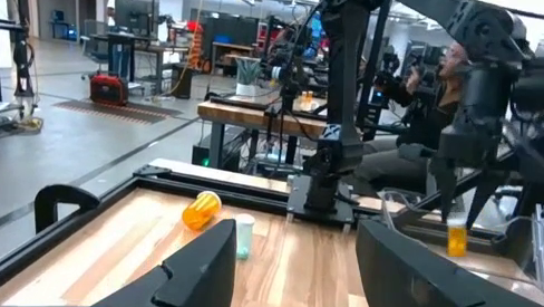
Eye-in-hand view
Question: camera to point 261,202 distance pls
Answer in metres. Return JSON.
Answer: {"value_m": 0.705}

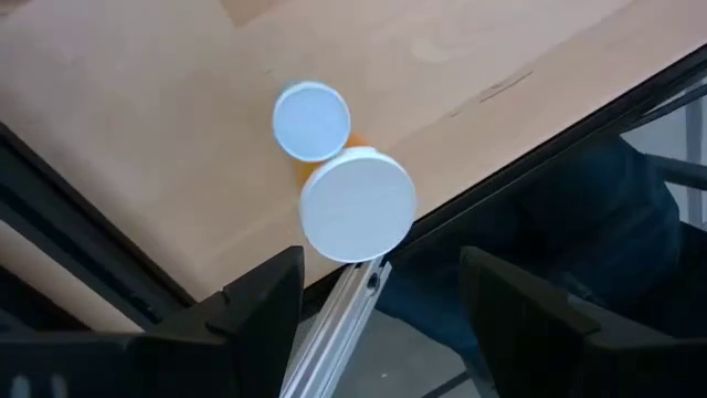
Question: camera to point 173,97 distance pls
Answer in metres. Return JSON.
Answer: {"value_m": 0.171}

